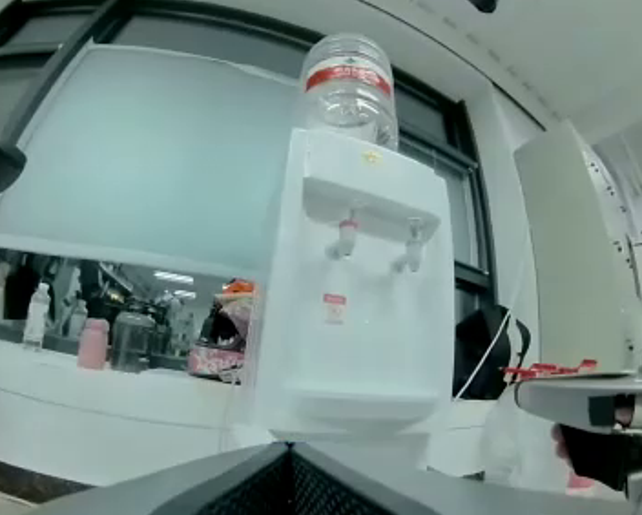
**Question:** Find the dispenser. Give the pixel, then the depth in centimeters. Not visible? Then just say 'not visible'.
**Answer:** (x=358, y=307), 39 centimetres

